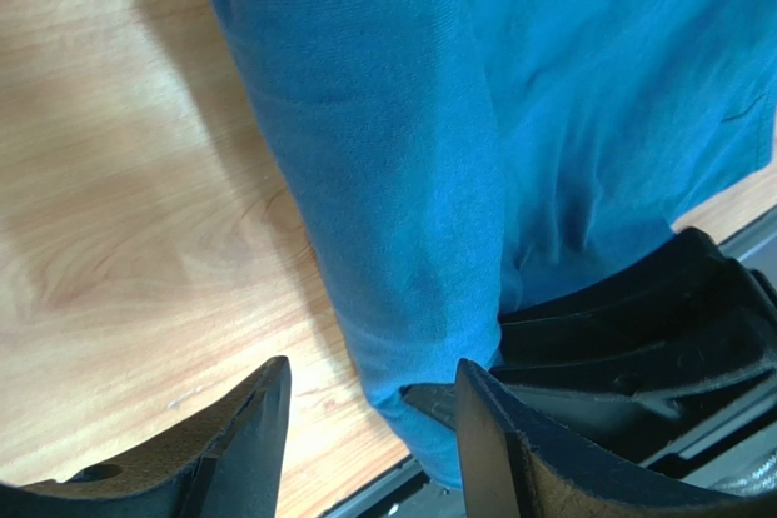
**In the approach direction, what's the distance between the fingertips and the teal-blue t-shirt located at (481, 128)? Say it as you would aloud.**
four centimetres

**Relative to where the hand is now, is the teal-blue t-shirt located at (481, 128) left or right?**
right

